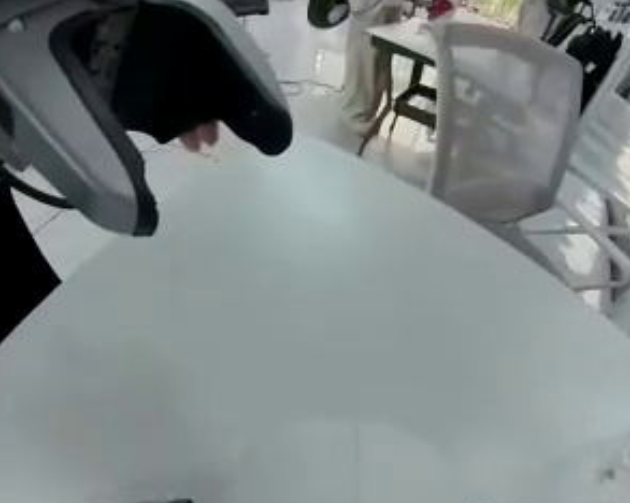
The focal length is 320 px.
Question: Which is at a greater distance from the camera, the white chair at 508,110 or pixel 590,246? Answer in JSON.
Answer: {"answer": "pixel 590,246"}

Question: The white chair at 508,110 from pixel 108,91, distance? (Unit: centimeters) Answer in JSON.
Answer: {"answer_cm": 63.9}

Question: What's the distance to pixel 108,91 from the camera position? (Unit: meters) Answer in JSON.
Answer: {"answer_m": 0.162}

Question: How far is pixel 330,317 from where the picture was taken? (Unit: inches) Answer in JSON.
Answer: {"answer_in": 9.1}

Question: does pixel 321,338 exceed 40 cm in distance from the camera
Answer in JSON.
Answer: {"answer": false}

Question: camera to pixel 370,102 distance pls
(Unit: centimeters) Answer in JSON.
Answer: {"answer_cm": 174.0}

